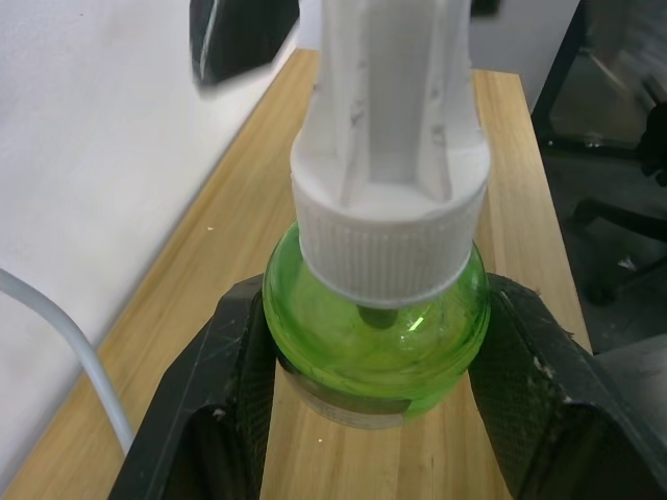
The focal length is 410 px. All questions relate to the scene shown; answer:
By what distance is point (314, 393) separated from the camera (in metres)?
0.072

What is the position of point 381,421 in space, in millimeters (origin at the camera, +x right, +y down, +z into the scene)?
(9, 31, 74)

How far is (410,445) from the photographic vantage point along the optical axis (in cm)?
20.8

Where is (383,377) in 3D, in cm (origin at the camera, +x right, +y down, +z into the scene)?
(0.8, 2.0, 6.6)

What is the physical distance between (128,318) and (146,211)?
7.8cm

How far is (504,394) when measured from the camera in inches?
2.77

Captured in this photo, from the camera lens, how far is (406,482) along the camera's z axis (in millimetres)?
196

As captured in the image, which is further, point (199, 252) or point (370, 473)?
point (199, 252)

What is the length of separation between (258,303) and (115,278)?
236 mm

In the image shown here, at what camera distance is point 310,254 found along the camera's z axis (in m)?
0.060

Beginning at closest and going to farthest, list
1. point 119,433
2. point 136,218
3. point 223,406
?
point 223,406 → point 119,433 → point 136,218

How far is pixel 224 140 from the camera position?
0.402 m

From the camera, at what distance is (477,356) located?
0.081 metres

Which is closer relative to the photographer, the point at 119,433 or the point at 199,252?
the point at 119,433

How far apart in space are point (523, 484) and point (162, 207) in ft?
0.997

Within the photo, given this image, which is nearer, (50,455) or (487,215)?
(50,455)

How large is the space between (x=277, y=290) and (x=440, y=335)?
0.028 meters

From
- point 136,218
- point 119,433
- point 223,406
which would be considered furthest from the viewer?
point 136,218

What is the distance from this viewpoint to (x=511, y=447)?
0.224ft

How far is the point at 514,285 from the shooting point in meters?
0.077

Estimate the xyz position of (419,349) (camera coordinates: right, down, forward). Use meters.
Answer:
(0.014, 0.016, 0.066)

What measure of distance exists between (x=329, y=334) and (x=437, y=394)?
2.2cm
